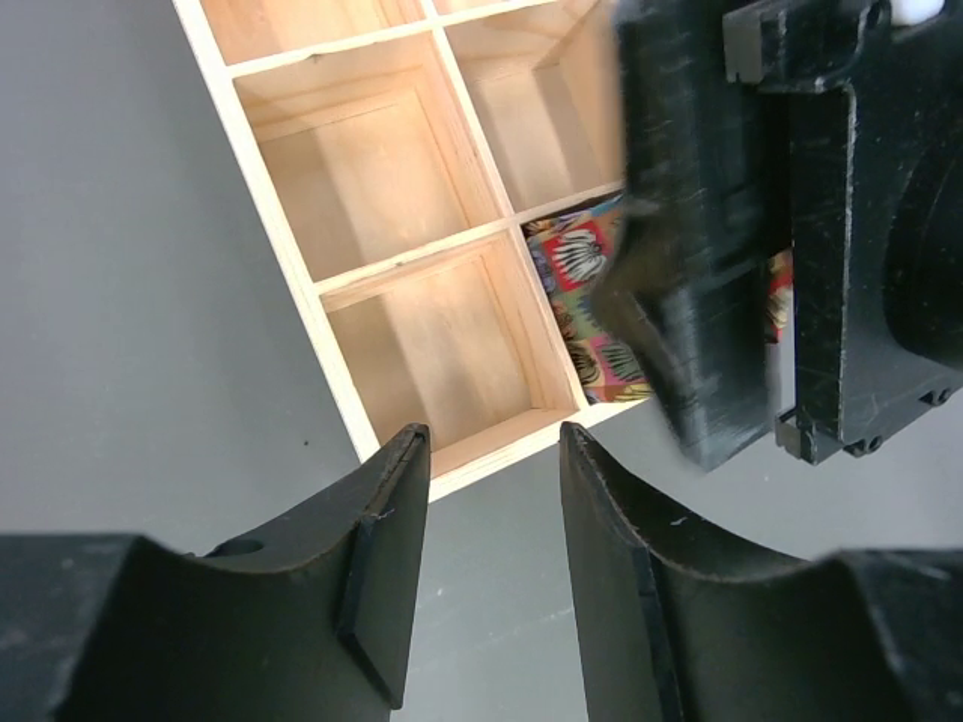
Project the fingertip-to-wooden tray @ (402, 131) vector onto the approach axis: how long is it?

About 0.154 m.

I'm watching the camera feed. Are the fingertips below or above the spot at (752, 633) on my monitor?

Above.

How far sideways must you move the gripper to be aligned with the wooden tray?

0.039 m left.

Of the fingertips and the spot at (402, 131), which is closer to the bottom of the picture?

The fingertips.

